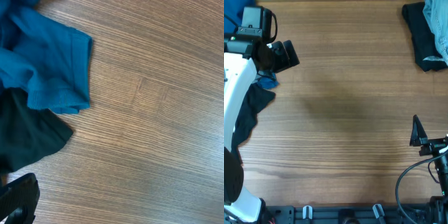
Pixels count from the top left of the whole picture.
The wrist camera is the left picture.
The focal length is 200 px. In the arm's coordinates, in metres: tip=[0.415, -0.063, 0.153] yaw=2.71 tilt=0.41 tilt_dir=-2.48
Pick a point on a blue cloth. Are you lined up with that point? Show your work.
Blue cloth: at (1, 56)
Going straight down, the gripper lands at: (112, 126)
Gap right in the picture ≈ -0.101 m
Gap up in the picture ≈ 0.073 m
Picture right, in the arm's axes = (cos(yaw), sin(yaw)) = (cos(2.71), sin(2.71)) = (-0.908, 0.418)
Picture up, in the arm's axes = (-sin(yaw), cos(yaw)) = (-0.418, -0.908)
Move = gap right × picture right + gap up × picture up = -0.101 × (-0.908, 0.418) + 0.073 × (-0.418, -0.908) = (0.061, -0.109) m
Goal = tip + move = (0.415, -0.063) + (0.061, -0.109) = (0.476, -0.172) m
Distance to move = √(0.061² + (-0.109)²) = 0.125 m
Lined up (within 0.02 m)? 0.125 ≥ 0.02, so no
